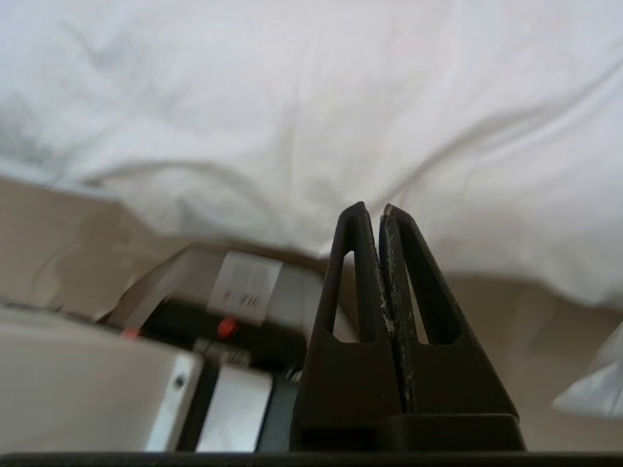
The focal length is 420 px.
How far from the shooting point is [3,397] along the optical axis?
0.262 meters

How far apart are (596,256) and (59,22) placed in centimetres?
57.1

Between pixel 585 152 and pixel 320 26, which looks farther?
pixel 320 26

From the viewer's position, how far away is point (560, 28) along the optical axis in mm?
301

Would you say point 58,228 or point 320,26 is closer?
point 320,26

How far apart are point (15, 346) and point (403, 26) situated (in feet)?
1.175

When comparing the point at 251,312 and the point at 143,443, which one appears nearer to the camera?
the point at 143,443

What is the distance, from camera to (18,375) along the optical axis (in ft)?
0.877

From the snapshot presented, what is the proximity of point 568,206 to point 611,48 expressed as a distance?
120 mm

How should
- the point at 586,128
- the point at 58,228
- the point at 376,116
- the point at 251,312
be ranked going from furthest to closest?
the point at 58,228 → the point at 251,312 → the point at 376,116 → the point at 586,128

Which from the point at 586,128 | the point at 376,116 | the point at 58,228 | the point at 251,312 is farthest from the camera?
the point at 58,228

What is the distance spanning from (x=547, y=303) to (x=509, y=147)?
0.585 meters

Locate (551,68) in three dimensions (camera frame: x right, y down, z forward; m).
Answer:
(0.183, -0.126, 0.303)

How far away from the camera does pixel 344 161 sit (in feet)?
1.242

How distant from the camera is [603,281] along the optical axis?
0.352 meters

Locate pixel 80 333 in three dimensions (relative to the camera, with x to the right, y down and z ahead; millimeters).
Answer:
(-162, 71, 308)

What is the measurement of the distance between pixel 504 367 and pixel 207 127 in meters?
0.683

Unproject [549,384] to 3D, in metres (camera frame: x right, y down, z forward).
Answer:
(0.437, 0.277, 0.725)

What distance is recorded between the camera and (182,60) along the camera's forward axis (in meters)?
0.414

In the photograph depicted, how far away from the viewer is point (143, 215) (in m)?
0.546

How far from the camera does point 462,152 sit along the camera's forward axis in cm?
34.4

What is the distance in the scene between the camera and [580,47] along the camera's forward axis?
0.296 m

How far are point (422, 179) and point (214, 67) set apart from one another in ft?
0.723
